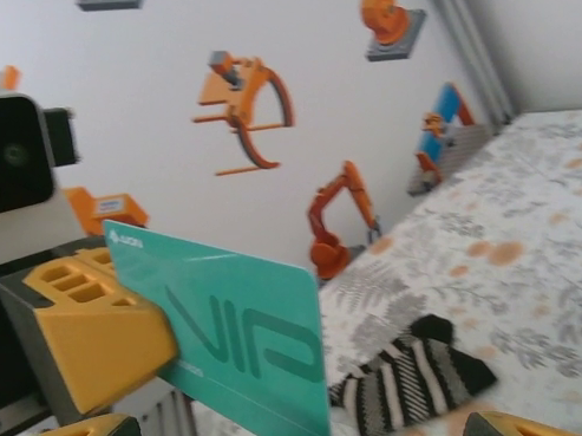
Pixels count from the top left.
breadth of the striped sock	12 cm.
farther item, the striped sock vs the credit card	The striped sock.
